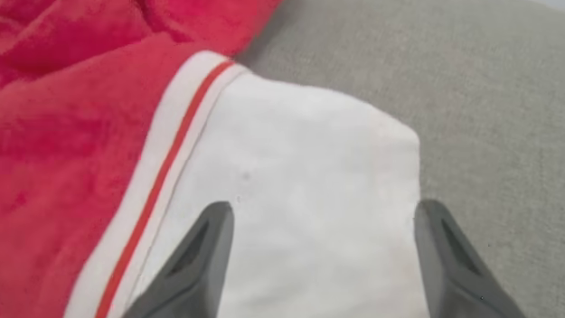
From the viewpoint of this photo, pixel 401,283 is 16.2 centimeters away.
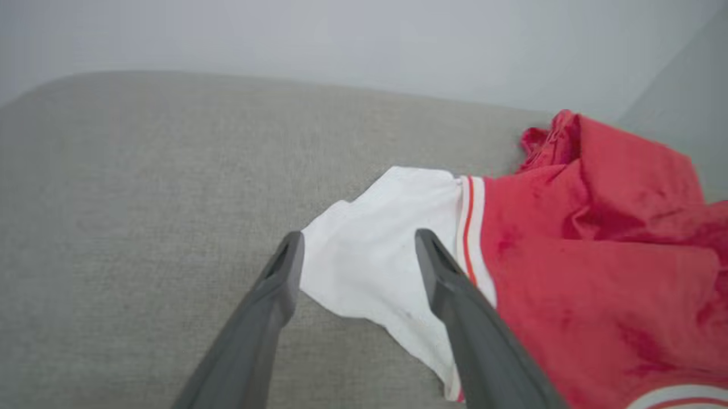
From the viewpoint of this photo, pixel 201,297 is 15.8 centimeters away.
